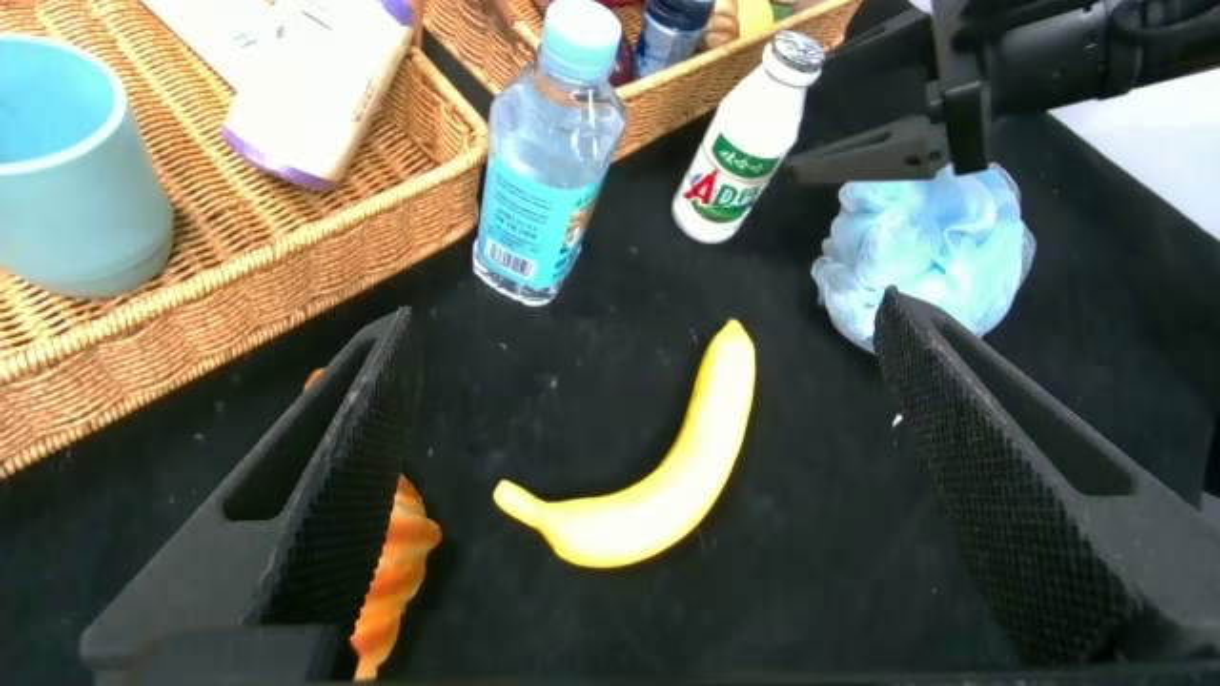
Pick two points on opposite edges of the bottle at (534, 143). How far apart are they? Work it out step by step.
Physical size ≈ 5.7 cm
Opposite edges: (490, 127), (604, 169)
Size in pixels = √((604 − 490)² + (169 − 127)²) = 121 px
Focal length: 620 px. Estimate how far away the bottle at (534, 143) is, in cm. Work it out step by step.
Distance = focal length × physical size ÷ size in pixels = 620 × 5.7 ÷ 121 = 29.2 cm
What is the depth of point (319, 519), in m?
0.081
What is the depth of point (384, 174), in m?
0.394
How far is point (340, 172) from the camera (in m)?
0.354
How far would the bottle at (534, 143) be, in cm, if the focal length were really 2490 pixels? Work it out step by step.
Distance = focal length × physical size ÷ size in pixels = 2490 × 5.7 ÷ 121 = 117.3 cm
